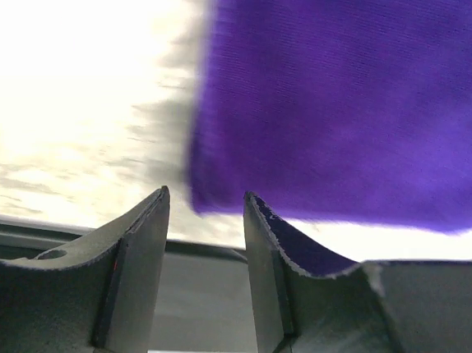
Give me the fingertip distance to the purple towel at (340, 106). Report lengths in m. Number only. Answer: 0.075
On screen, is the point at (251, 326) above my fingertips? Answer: no
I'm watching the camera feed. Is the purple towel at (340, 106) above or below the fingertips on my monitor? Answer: above
